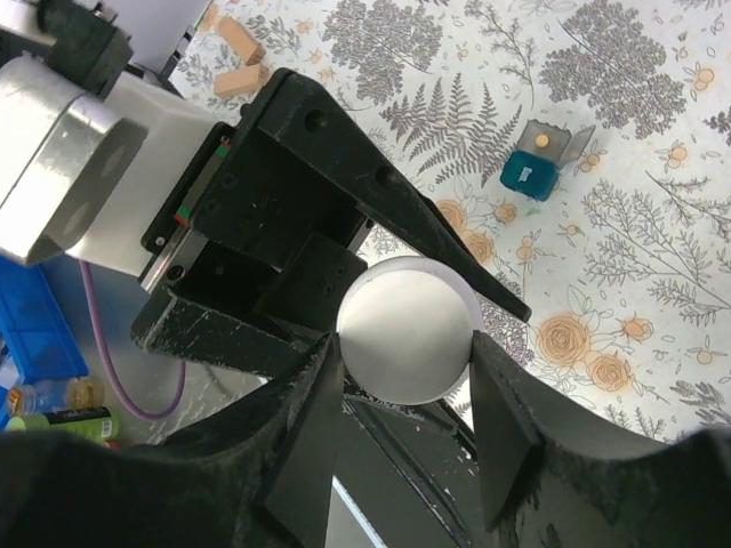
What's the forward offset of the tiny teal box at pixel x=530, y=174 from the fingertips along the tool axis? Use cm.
Close to 23.4 centimeters.
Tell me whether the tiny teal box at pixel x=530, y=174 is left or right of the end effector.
Should be right.
